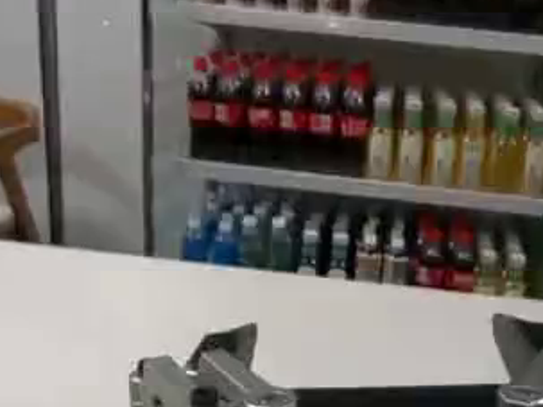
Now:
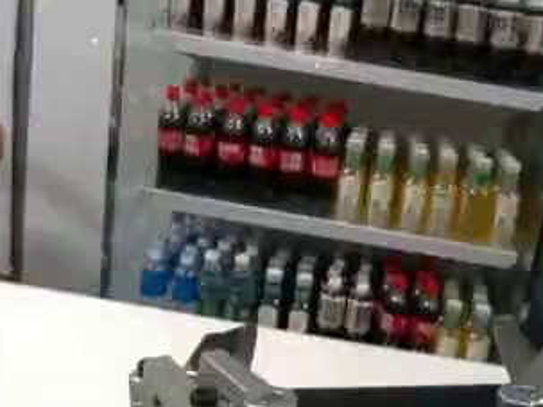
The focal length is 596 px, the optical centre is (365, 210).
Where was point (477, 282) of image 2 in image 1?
[510, 231]
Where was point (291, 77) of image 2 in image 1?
[315, 40]
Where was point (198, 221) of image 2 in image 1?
[232, 189]
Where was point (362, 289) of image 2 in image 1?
[397, 245]
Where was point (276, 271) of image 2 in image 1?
[313, 233]
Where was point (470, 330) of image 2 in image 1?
[506, 278]
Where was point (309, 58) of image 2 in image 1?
[332, 19]
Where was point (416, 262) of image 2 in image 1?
[450, 215]
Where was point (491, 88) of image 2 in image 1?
[516, 37]
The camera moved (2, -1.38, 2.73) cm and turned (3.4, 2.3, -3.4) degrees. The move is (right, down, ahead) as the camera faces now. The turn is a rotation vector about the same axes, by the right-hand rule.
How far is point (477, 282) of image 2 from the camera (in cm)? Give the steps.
Same point in image 1: (510, 231)
Lens distortion: small
With the camera's turn undone = (510, 231) rotated by (-3.4, -2.3, 3.4) degrees = (483, 274)
Disparity in y = 274 − 282 = -8 px, too small to triangulate
Estimated depth ≈ 152.7 cm
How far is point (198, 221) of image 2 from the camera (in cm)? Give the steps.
Same point in image 1: (232, 189)
Lens distortion: small
With the camera's turn undone = (232, 189) rotated by (-3.4, -2.3, 3.4) degrees = (207, 216)
Disparity in x = 207 − 198 = 9 px, too small to triangulate
Estimated depth ≈ 163.5 cm
